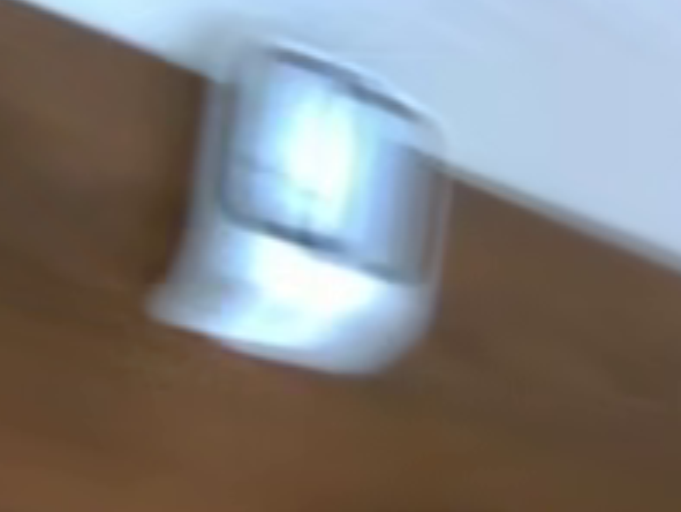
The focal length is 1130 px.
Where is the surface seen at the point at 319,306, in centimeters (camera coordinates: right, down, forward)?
(-0.9, 2.2, 49.8)

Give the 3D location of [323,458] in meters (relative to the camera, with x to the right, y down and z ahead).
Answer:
(-0.008, 0.096, 0.538)

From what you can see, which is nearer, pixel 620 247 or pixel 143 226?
pixel 143 226

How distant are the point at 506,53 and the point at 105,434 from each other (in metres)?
0.272

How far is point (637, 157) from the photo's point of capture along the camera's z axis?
2.114 ft

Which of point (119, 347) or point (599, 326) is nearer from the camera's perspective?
point (119, 347)

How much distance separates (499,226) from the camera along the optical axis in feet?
2.223

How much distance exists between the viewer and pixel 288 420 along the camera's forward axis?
21.10 inches

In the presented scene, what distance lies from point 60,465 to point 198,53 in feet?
0.729

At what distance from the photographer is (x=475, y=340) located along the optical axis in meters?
0.626

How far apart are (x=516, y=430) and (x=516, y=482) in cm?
3.0

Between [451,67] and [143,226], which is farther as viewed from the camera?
[451,67]

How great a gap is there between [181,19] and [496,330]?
0.246m

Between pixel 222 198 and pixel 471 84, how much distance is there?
16.0 centimetres

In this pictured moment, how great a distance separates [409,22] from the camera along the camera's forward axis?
0.550 meters

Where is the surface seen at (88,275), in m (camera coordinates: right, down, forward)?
(-0.114, 0.009, 0.508)

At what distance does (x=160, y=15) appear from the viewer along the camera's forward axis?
55.0 centimetres

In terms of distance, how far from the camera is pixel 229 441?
1.685 feet

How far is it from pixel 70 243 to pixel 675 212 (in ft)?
1.240

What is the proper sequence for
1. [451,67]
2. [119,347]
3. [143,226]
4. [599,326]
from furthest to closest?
1. [599,326]
2. [451,67]
3. [143,226]
4. [119,347]

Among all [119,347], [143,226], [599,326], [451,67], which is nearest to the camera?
[119,347]

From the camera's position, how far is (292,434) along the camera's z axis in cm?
53.4

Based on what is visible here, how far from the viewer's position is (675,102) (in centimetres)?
60.1
